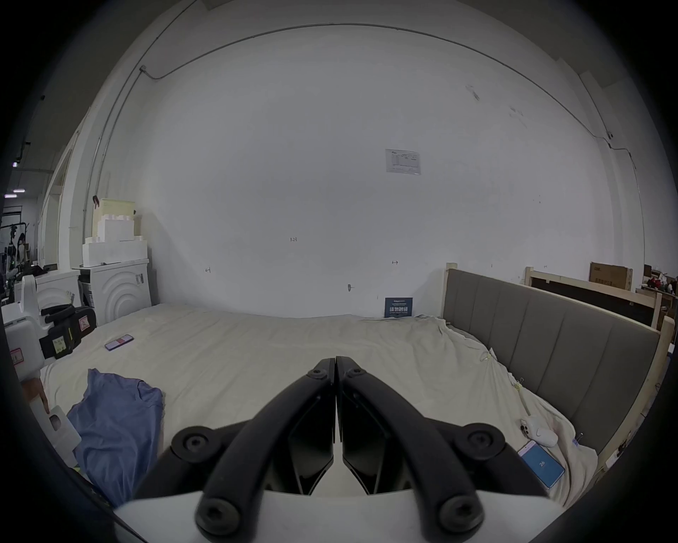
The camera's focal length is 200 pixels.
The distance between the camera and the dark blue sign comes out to 121 cm.
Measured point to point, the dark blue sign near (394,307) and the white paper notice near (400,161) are 92 cm apart.
